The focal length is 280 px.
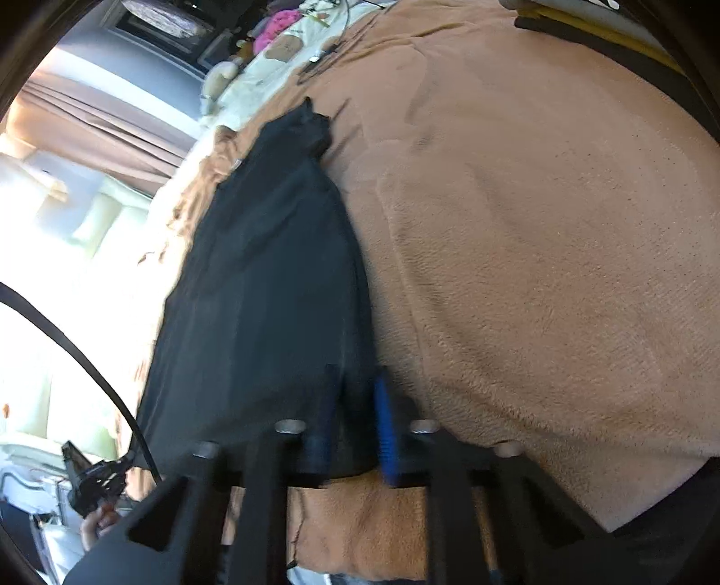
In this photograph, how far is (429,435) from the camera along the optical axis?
0.246 feet

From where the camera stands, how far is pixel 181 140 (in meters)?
1.21

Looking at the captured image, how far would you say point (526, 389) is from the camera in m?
0.10

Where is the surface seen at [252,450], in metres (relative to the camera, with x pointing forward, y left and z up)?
(0.067, 0.029, -0.040)

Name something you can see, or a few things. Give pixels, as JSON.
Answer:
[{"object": "blanket", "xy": [540, 225]}]

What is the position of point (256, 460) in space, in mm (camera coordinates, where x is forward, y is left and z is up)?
(63, 26, -41)

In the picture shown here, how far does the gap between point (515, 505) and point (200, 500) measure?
0.250ft

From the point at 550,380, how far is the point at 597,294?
4.5 centimetres

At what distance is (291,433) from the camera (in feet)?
0.24

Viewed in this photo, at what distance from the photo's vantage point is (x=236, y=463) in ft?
0.22

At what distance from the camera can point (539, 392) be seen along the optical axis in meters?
0.10

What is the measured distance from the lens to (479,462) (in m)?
0.06

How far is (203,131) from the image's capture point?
1.25 m
